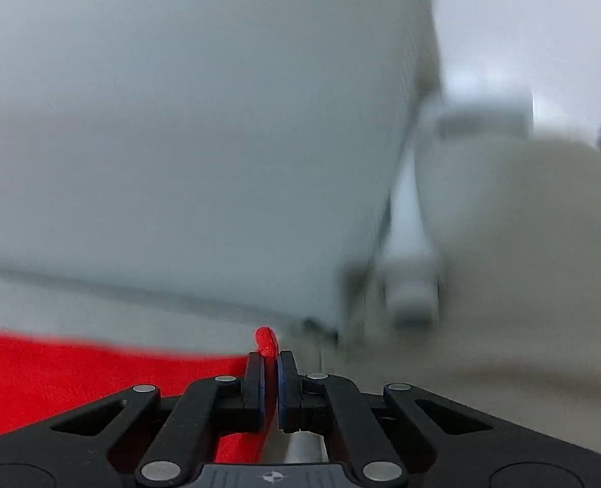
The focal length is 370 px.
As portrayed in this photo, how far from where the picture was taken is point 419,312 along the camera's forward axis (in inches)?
8.03

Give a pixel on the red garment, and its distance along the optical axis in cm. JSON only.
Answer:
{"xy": [15, 391], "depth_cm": 13.3}

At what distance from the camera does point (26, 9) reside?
6.35 inches

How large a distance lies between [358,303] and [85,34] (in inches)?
9.61

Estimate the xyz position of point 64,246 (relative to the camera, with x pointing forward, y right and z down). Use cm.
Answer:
(22.5, -16.2, 0.0)

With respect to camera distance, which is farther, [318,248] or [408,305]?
[318,248]

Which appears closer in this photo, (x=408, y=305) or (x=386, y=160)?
(x=408, y=305)

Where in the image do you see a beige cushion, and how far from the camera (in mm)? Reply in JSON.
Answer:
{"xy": [549, 269], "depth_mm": 188}

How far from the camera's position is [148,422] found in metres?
0.073

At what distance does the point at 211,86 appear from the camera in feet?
0.683

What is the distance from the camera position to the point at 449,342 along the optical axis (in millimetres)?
185

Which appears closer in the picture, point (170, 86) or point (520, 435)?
point (520, 435)

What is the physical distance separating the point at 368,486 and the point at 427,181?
0.789 ft

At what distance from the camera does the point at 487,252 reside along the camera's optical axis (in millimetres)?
208

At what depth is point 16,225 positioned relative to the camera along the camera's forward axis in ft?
0.696

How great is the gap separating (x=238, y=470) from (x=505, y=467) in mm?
47

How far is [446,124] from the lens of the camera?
0.967 feet

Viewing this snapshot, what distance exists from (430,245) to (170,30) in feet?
0.678

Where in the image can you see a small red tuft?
[265, 340]

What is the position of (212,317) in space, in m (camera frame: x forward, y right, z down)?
(0.222, -0.053, 0.045)

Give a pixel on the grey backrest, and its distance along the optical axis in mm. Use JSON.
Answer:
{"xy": [117, 117], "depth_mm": 203}
